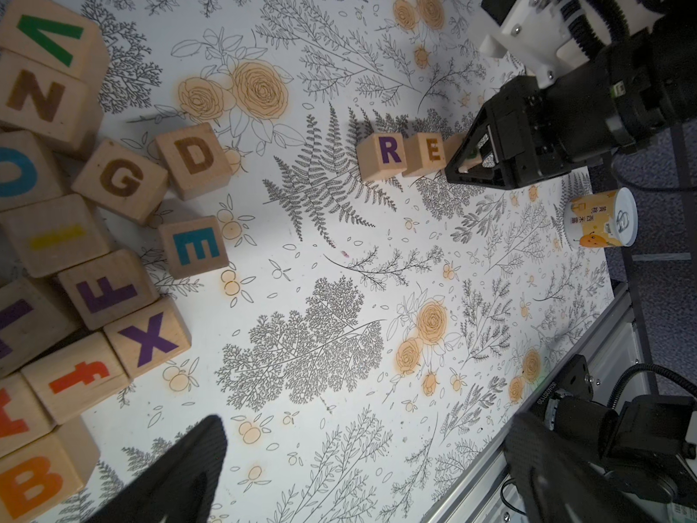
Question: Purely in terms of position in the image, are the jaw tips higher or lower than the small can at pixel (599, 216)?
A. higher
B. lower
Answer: B

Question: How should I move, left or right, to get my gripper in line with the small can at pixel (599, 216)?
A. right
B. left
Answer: A

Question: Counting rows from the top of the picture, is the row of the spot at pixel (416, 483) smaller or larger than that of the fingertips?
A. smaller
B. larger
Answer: B

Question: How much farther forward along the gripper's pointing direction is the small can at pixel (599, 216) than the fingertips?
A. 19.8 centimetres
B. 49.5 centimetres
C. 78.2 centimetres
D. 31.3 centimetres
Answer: D

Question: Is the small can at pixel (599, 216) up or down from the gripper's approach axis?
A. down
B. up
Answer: A

